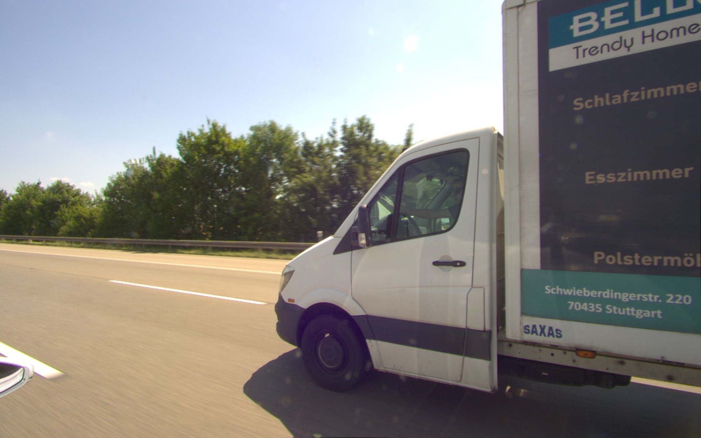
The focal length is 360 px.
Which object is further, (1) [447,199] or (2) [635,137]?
(1) [447,199]

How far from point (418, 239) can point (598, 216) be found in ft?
4.16

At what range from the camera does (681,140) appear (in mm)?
1945

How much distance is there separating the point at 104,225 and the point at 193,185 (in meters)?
12.8

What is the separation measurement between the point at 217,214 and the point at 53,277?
14679mm

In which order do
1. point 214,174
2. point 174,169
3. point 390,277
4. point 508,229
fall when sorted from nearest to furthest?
point 508,229
point 390,277
point 214,174
point 174,169

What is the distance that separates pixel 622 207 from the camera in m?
2.07

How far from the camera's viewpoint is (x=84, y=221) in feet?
116

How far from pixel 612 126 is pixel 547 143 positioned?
15.2 inches

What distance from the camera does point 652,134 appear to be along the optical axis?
2.03 meters

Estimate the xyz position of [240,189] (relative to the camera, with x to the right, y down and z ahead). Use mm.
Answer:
(-7960, -2515, 25709)

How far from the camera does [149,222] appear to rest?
27.2 metres

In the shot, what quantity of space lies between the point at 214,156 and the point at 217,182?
2.55m

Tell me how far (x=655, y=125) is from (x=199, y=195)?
2731cm

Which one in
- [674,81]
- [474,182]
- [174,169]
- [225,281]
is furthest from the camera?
[174,169]

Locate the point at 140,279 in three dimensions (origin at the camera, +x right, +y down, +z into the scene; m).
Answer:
(-6.22, 1.52, 10.59)

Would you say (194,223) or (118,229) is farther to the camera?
(118,229)

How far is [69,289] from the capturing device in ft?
28.3

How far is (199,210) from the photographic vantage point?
84.5ft

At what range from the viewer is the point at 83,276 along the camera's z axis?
1104 cm

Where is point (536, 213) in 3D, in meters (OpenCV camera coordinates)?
(1.37, -0.09, 2.64)

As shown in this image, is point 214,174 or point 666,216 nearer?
point 666,216

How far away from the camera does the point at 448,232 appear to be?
2.62m
